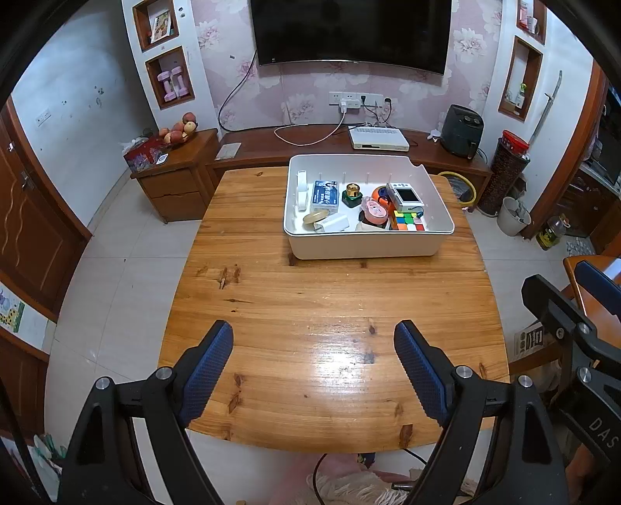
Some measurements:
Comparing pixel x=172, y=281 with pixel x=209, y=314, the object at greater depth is pixel x=172, y=281.
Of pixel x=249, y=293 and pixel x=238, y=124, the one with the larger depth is pixel x=238, y=124.
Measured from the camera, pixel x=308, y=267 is 0.440 metres away.
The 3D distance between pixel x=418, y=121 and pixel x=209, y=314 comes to 1.595 metres.
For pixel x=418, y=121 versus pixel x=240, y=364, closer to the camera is pixel x=240, y=364.
